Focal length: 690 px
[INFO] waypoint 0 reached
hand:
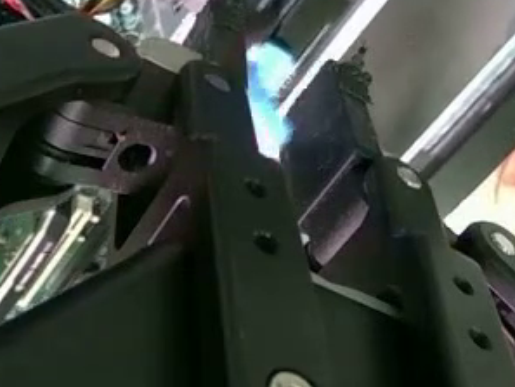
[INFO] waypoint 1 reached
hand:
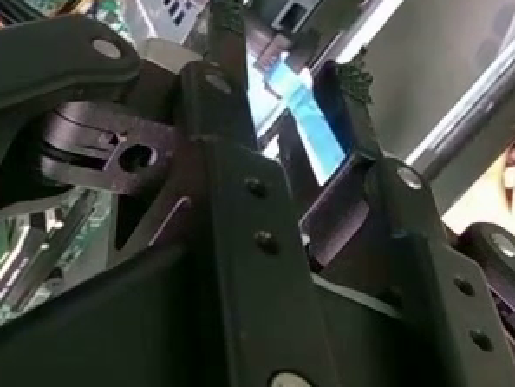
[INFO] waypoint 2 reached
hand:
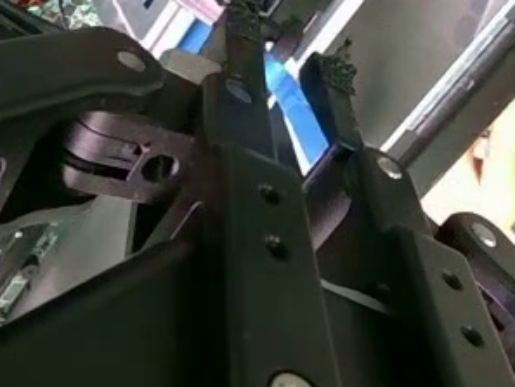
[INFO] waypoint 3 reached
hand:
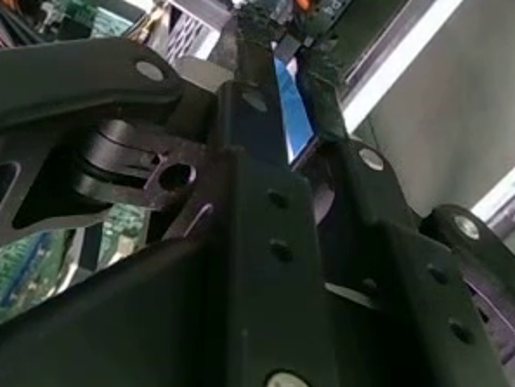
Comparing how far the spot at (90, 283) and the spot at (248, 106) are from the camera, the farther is the spot at (248, 106).
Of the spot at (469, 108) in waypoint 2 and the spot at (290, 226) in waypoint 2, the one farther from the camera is the spot at (469, 108) in waypoint 2.
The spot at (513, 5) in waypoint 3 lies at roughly 22.6 cm from the camera.
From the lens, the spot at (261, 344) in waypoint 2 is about 7.0 cm away.
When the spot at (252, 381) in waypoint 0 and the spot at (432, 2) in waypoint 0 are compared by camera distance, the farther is the spot at (432, 2) in waypoint 0.
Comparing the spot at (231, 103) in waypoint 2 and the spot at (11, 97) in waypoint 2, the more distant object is the spot at (231, 103) in waypoint 2.
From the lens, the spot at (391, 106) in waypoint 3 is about 28.1 cm away.
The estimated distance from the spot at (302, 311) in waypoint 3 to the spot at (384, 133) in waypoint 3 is 21.0 cm.
